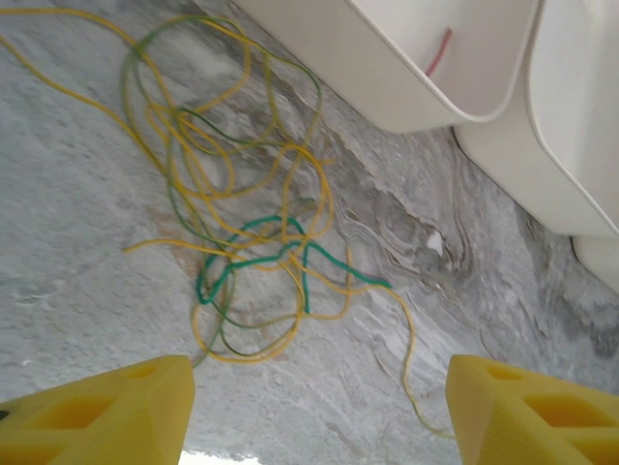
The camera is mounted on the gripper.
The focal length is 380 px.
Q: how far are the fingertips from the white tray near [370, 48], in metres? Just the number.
0.171
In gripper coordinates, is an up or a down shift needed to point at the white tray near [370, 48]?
up
